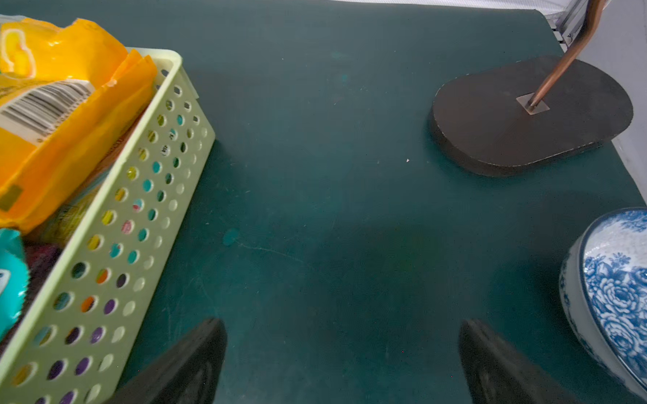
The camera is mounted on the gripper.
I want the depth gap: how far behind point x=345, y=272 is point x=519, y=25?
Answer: Around 0.146 meters, I think.
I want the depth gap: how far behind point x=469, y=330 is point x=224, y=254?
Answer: Around 0.140 meters, I think.
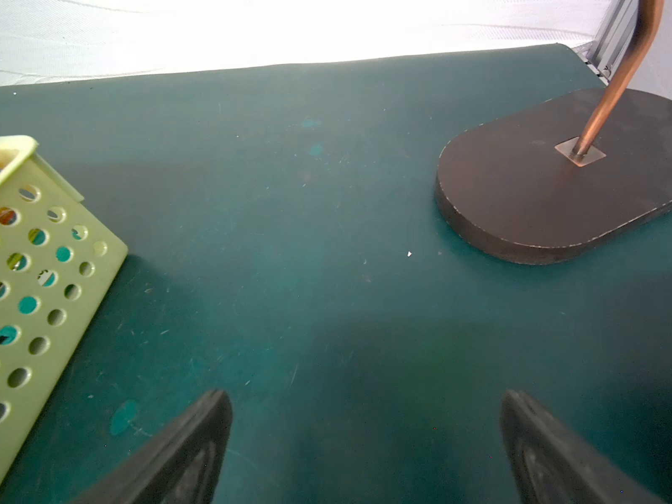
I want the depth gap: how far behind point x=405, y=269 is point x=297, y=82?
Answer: Around 0.167 meters, I think.
